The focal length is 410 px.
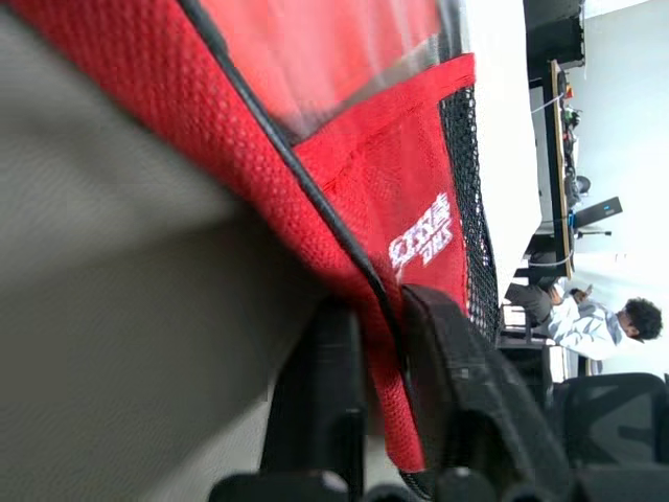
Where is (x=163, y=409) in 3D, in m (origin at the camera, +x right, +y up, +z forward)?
(-0.031, -0.028, 0.074)

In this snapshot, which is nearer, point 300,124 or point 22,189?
point 22,189

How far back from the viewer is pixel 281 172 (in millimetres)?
65

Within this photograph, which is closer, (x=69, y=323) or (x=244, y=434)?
(x=69, y=323)

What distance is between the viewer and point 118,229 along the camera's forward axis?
6.7cm

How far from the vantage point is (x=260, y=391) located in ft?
0.300

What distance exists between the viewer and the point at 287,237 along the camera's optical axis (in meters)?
0.073

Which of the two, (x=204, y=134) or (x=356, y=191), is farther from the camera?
(x=356, y=191)

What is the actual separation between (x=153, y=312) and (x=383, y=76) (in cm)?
9.0

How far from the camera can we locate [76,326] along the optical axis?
0.064 metres

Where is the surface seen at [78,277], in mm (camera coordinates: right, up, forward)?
(-40, -4, 64)

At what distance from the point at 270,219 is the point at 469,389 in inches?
1.66

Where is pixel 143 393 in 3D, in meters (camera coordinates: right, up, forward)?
(-0.033, -0.025, 0.071)

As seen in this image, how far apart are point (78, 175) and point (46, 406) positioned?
0.116 feet

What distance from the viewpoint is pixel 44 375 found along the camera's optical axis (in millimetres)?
61

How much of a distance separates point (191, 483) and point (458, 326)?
5.9 centimetres

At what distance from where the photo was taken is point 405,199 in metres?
0.120

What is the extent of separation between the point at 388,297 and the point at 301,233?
0.025 metres

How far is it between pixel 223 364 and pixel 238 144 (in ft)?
0.147

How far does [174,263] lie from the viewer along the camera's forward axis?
2.91 inches

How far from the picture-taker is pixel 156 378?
7.3 cm
